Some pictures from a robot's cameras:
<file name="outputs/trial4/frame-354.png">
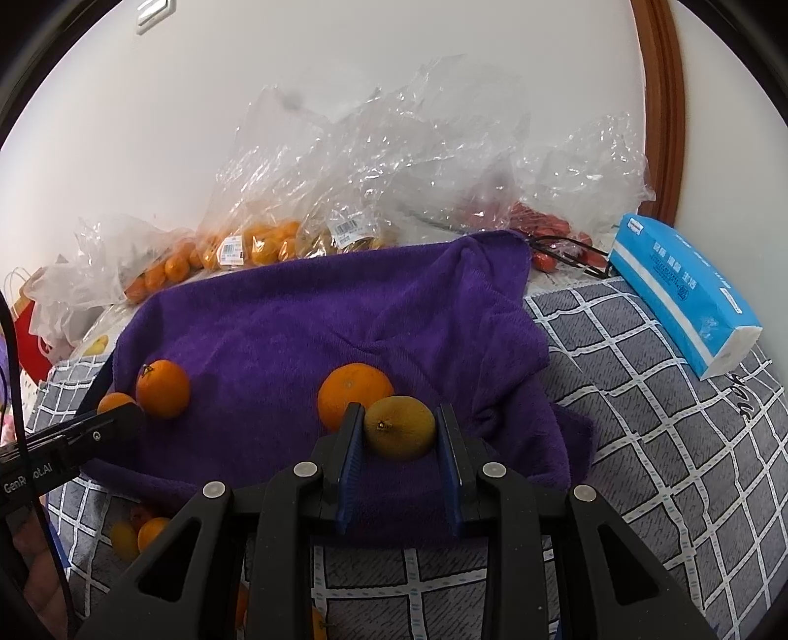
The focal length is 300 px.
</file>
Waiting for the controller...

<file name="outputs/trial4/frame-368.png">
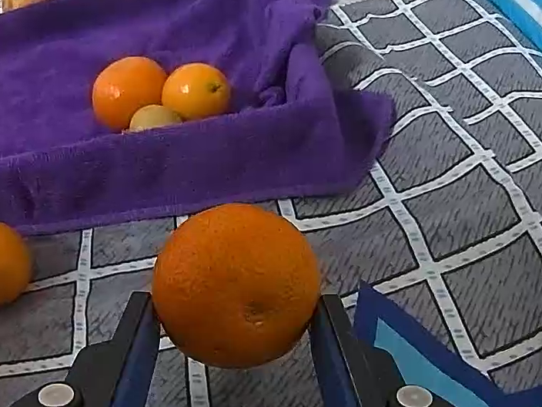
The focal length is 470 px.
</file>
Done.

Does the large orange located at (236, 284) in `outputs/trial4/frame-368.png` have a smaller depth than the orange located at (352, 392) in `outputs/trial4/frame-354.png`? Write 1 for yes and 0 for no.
1
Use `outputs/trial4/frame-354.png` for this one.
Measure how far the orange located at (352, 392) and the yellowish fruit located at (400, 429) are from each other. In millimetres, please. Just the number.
51
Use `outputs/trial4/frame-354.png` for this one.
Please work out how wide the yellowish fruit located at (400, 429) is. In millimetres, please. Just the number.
24
